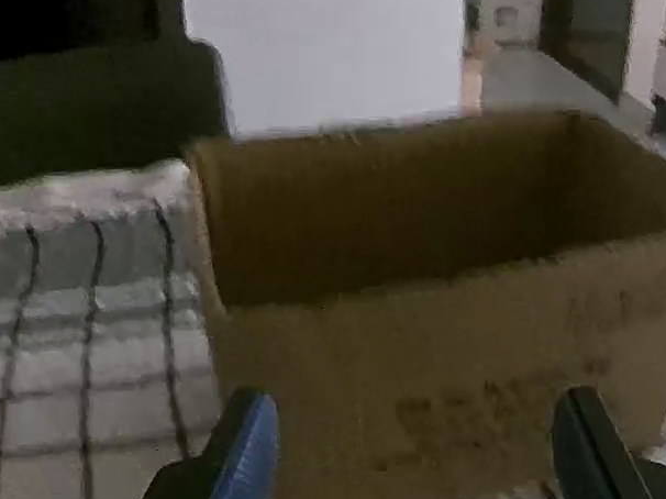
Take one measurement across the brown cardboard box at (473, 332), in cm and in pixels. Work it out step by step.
Real size ≈ 20.0 cm
Edge pixels: (453, 120), (489, 494)
Apparent size = √((489 − 453)² + (494 − 120)²) = 376 px
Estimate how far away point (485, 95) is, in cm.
290.3
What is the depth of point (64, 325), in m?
0.43
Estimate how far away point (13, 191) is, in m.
0.60
